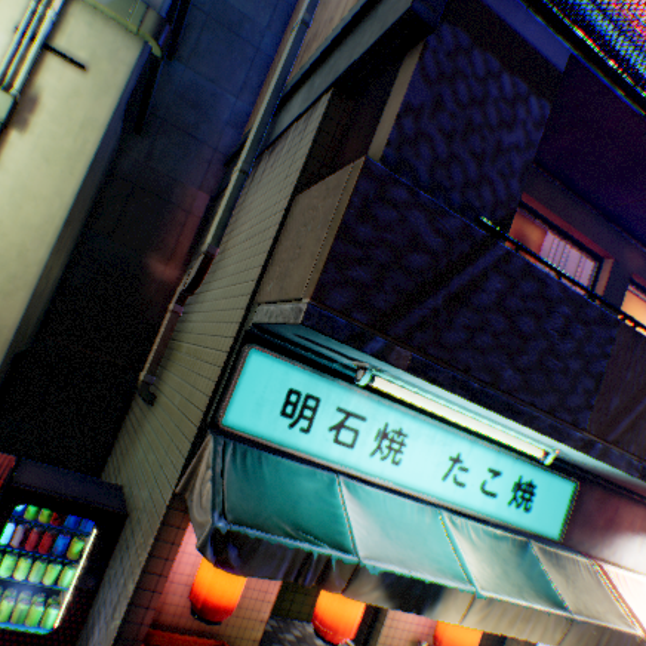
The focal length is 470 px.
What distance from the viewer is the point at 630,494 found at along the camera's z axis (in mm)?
6241

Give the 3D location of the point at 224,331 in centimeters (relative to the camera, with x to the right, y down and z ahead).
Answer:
(-95, 9, 442)

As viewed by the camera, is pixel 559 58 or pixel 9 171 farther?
pixel 9 171

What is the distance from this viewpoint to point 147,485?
4.62 m

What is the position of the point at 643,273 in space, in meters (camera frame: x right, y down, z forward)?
(4.24, -0.63, 6.87)

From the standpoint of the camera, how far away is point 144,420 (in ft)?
20.0

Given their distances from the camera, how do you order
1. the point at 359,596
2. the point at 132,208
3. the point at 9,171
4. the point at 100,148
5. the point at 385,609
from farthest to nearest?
1. the point at 132,208
2. the point at 385,609
3. the point at 100,148
4. the point at 9,171
5. the point at 359,596

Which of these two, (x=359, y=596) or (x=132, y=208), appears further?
(x=132, y=208)

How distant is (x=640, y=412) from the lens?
467 cm

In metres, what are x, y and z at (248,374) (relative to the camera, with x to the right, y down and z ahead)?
(-0.65, 0.45, 3.96)

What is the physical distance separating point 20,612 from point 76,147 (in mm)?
4746

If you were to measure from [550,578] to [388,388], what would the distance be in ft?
9.90

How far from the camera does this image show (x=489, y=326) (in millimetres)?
3819

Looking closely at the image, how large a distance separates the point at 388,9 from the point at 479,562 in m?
5.00

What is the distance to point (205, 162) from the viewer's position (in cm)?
823

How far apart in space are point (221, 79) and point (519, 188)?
629 centimetres

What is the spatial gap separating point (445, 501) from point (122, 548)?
331cm

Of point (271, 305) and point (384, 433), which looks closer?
point (271, 305)

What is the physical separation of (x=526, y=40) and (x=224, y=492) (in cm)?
432

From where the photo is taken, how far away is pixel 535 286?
4.04m

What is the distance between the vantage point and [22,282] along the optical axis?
15.7 ft

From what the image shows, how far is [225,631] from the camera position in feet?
15.3

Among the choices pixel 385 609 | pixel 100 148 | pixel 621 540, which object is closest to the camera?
pixel 100 148
